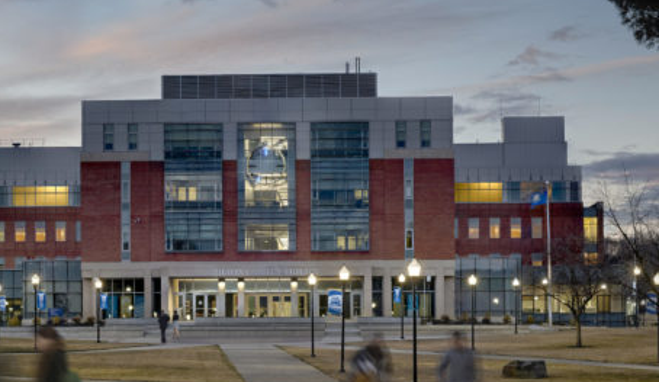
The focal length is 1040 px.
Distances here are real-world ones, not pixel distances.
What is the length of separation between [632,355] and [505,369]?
53.0 feet

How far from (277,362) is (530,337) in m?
31.0

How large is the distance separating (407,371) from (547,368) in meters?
6.86

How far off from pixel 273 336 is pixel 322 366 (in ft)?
110

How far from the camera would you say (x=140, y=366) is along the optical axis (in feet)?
138

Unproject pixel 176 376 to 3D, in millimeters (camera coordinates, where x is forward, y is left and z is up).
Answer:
(36785, 5487, -6662)

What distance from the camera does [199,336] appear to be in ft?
249

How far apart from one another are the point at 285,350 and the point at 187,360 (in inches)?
471

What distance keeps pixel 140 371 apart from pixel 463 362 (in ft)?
76.7

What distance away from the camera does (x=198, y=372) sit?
128 feet

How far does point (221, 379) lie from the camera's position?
1398 inches

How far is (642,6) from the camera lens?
22.0 metres

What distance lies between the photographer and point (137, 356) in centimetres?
4995

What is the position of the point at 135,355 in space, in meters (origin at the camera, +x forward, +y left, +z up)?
(51.39, 9.72, -8.23)

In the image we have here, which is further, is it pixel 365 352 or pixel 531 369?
pixel 531 369

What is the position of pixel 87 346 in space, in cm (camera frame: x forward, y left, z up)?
(6100, 1444, -927)

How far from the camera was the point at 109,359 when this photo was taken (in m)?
46.9

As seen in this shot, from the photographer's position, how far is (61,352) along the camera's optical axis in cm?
1185

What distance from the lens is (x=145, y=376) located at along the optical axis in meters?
36.4
